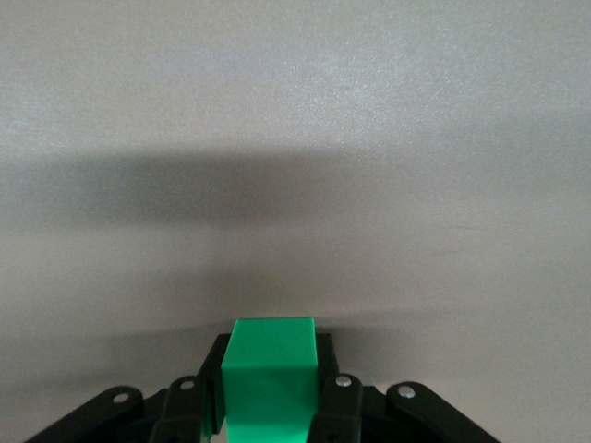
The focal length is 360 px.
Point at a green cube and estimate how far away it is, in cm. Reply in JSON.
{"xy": [270, 366], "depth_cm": 12.4}
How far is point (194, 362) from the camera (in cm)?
16.2
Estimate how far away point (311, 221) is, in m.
0.15
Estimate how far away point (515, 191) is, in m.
0.14
